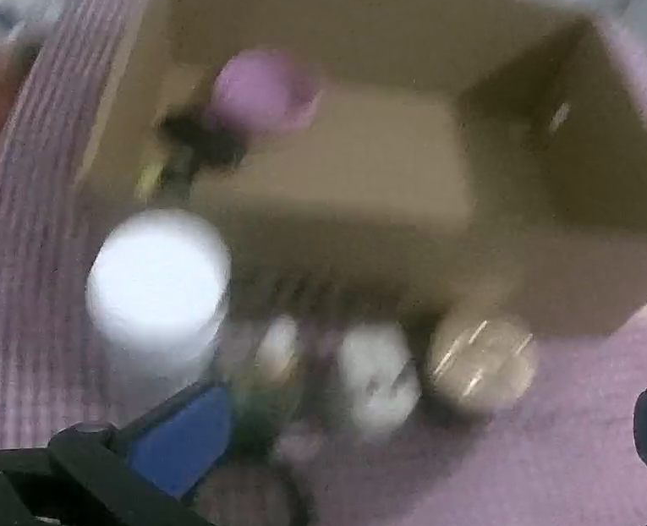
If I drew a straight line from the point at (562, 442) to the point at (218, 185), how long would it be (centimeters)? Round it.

25 cm

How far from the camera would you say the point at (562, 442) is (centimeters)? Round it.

33 cm

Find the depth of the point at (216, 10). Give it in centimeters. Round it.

40 cm

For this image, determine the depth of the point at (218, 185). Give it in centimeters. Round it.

38 cm

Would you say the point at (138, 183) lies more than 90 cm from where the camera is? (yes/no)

No

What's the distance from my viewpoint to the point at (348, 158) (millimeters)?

415 mm

